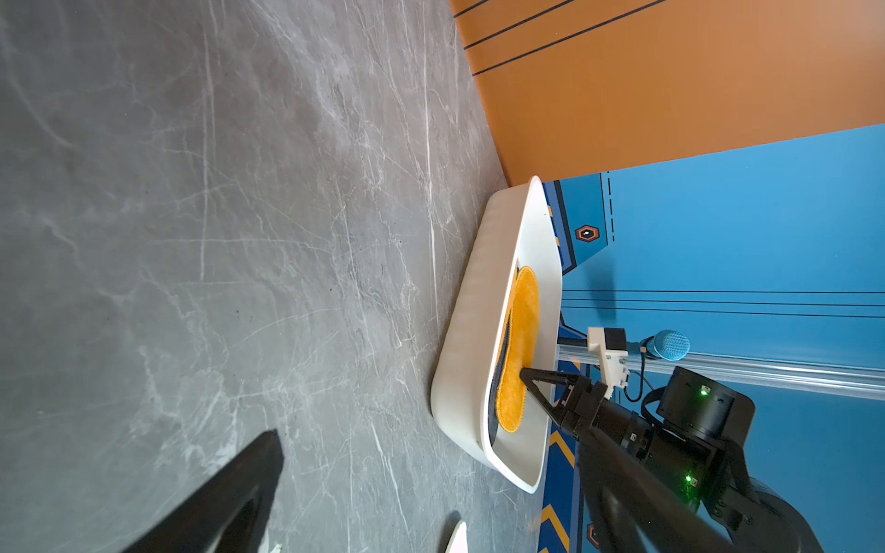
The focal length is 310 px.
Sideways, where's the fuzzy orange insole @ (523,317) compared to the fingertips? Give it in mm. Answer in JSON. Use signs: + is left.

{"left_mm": -136}

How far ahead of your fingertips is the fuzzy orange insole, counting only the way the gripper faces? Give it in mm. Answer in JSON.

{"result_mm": 322}

